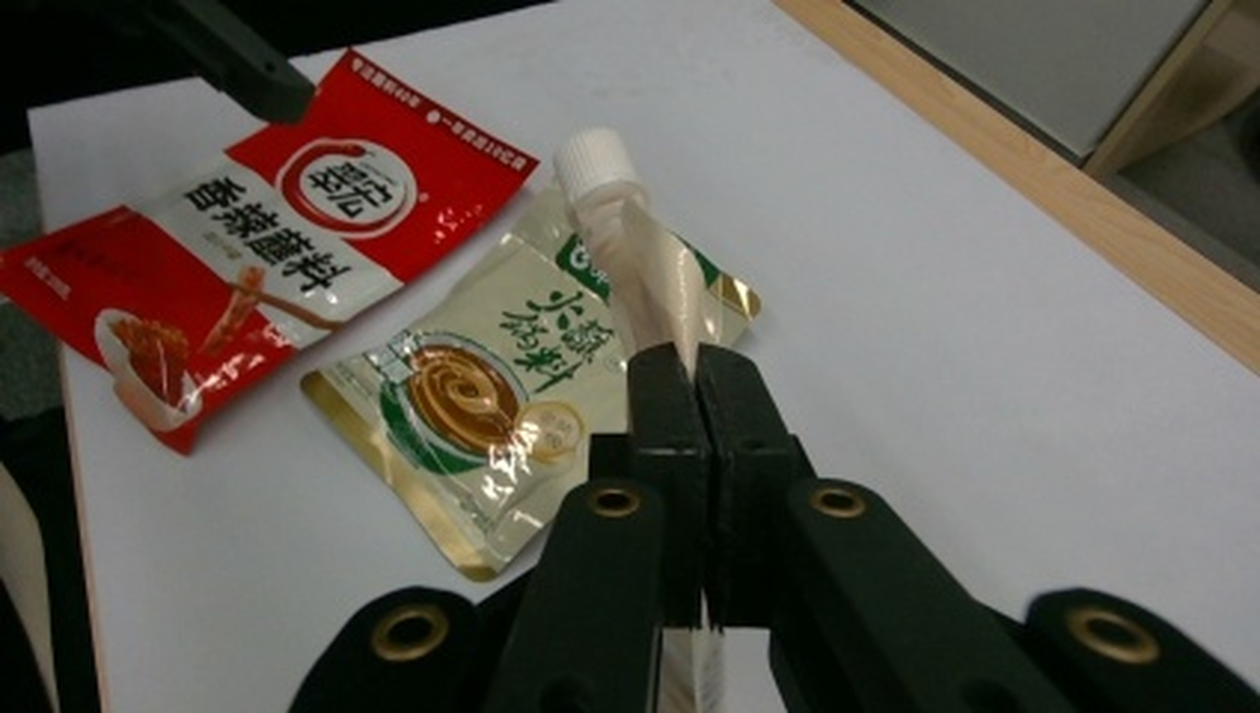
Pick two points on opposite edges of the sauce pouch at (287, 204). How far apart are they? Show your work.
True size ≈ 21.8 cm
Opposite edges: (90, 356), (427, 97)
Size in pixels = √((427 - 90)² + (356 - 97)²) = 425 px
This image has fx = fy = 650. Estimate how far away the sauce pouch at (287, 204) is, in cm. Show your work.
Depth = focal length × true size / size in pixels = 650 × 21.8 / 425 = 33.3 cm
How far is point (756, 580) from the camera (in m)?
0.08
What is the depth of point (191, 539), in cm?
24.6
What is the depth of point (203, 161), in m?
0.36
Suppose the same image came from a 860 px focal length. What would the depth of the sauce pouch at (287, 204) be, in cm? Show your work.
Depth = focal length × true size / size in pixels = 860 × 21.8 / 425 = 44.1 cm
